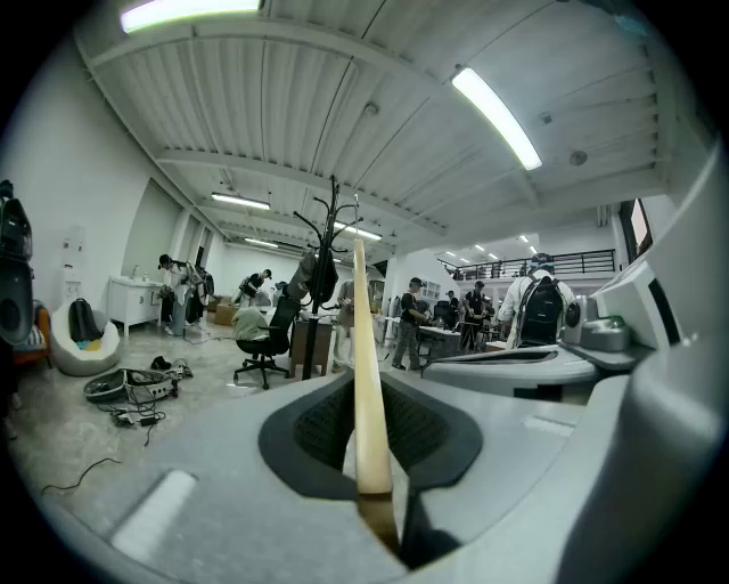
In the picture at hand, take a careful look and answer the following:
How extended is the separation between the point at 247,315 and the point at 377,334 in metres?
3.463

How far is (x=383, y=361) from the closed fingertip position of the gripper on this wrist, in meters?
3.478

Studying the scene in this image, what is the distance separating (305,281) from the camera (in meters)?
0.906

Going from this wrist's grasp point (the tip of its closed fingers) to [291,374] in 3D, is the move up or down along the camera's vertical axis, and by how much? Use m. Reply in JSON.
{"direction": "down", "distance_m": 1.033}

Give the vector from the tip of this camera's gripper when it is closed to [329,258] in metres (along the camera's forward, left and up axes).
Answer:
(0.828, 0.200, 0.232)

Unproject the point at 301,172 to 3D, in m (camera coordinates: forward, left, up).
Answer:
(2.272, 0.972, 1.818)

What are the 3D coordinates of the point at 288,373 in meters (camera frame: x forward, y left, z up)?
(1.984, 0.969, -1.070)

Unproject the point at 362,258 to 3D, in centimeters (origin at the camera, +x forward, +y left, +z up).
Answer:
(17.1, 0.2, 3.2)

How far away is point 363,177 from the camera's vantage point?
238.2 centimetres

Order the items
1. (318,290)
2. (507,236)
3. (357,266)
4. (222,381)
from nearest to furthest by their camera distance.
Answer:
(357,266) < (318,290) < (222,381) < (507,236)

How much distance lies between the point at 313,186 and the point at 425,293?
415.4cm

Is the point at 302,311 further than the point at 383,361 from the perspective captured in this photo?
No

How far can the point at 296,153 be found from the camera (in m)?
1.965

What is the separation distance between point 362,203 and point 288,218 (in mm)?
2072

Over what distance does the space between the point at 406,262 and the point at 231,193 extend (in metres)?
4.679

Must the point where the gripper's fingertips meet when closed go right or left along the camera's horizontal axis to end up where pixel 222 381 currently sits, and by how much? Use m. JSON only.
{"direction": "left", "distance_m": 1.568}

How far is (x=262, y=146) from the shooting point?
1.776 meters

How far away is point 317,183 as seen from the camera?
93.79 inches

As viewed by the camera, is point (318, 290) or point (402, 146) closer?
point (318, 290)

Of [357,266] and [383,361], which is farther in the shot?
[383,361]

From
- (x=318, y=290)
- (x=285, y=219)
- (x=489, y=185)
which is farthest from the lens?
(x=285, y=219)

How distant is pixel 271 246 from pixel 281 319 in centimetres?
402.5

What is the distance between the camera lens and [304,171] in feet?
7.657

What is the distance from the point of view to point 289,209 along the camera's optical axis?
361.3 cm

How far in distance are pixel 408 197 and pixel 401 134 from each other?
4.150ft

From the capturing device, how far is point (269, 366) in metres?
1.912

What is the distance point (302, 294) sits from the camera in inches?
37.53
